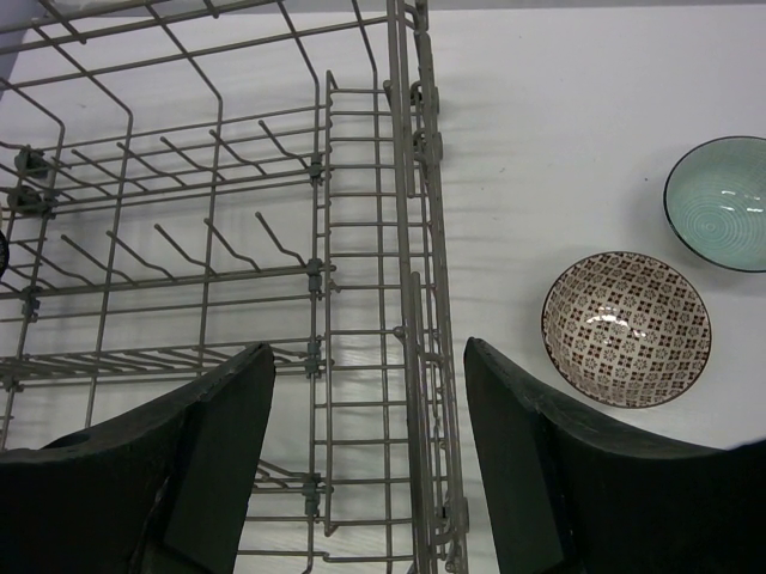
The patterned bowl at (x=626, y=323) sideways from the fingers: how far? -> In the left-right direction, the patterned bowl at (x=626, y=323) is displaced from the claw by 206 mm to the right.
sideways move needed to align with the rack at (x=195, y=218)? -> The lateral offset of the rack at (x=195, y=218) from the gripper fingertips is 187 mm to the left.
how much further does the gripper need to advance to be level with the rack at (x=195, y=218) -> Along the gripper's pointing direction, the rack at (x=195, y=218) lies ahead of the fingertips by 285 mm.
Which way should I jog the tool to line it up with the teal bowl at (x=716, y=184), left or right? -> To reach the teal bowl at (x=716, y=184), the hand has to go right.
